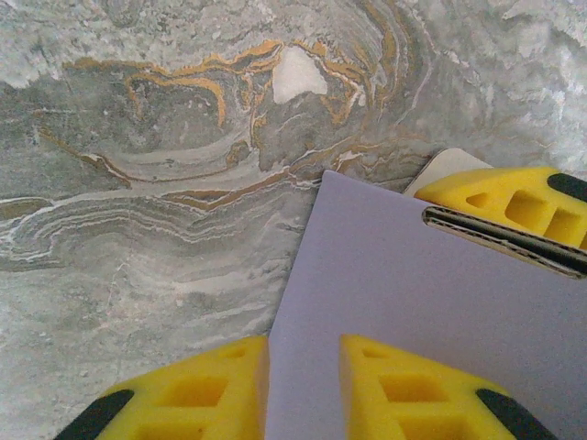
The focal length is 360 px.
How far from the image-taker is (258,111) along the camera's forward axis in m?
0.121

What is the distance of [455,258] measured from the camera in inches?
3.34

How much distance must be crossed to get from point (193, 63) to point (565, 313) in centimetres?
11.2

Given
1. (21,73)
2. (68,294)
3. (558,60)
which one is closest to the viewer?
(21,73)

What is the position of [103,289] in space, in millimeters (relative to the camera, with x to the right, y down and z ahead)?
(-62, 22, 114)

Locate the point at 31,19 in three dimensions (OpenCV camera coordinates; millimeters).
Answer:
(-66, -50, 88)

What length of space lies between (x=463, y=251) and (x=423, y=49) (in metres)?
0.100

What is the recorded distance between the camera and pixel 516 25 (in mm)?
167

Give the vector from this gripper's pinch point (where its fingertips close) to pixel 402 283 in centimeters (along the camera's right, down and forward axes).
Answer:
(2.7, -1.8, 0.3)

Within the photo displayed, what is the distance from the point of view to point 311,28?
12.2 cm

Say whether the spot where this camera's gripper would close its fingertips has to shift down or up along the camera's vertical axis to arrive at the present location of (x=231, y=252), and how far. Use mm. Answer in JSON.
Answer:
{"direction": "up", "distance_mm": 23}

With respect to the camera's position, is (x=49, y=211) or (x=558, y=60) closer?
(x=49, y=211)

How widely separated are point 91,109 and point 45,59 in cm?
1.5

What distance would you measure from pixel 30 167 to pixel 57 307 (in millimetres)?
43

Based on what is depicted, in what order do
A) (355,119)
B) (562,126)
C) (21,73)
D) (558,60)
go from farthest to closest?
1. (562,126)
2. (558,60)
3. (355,119)
4. (21,73)

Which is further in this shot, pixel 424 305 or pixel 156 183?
pixel 156 183

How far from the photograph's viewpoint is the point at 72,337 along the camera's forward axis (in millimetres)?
114

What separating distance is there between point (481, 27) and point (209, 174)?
13.7cm

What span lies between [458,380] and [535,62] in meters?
0.184

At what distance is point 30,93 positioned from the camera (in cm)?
9.2

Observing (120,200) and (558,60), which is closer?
(120,200)

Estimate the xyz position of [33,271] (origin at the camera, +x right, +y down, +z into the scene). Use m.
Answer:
(-0.077, 0.015, 0.104)

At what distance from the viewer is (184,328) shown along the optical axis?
0.433 feet

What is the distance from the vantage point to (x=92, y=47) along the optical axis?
0.095 meters

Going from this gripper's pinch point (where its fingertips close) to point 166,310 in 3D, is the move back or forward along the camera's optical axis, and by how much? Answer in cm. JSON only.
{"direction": "forward", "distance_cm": 3.4}

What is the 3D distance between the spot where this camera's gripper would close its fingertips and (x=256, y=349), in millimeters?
18

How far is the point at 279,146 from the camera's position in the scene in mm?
129
